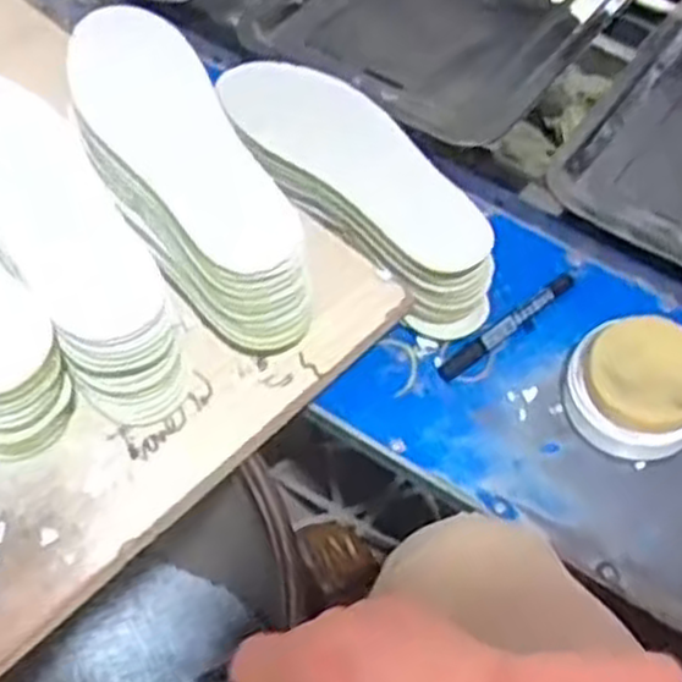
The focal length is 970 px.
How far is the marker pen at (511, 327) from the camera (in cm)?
75.1
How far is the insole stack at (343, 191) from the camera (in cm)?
77.2
